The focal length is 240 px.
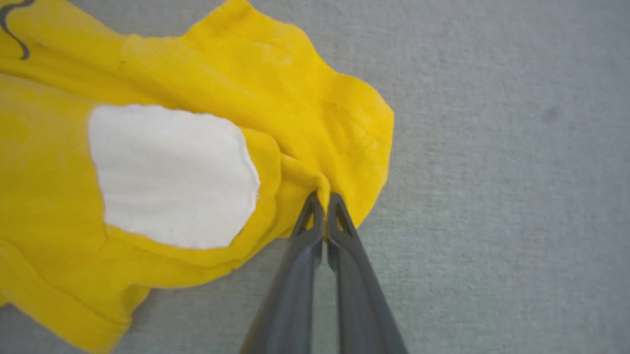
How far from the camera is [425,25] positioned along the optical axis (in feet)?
0.445

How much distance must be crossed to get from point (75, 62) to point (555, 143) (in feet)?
0.814

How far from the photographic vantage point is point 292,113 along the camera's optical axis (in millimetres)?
112

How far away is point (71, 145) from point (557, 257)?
234 millimetres

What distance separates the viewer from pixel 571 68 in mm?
142

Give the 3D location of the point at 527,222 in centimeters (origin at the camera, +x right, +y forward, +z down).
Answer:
(10.6, 11.9, 2.3)

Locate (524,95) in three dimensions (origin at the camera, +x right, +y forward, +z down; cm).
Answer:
(11.7, 13.3, -4.6)

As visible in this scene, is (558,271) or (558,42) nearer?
(558,271)

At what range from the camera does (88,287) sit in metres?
0.098

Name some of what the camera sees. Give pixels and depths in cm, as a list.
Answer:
- crumpled yellow garment (207, 69): 11.0 cm

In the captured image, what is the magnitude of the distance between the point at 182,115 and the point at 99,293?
8.3 cm

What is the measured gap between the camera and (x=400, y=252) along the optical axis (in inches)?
4.32

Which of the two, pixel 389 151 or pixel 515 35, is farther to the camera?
pixel 515 35

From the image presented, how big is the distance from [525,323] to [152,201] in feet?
0.586

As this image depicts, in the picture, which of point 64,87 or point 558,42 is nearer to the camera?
point 64,87

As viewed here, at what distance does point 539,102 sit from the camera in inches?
5.24

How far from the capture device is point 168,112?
0.106m

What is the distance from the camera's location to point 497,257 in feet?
0.374
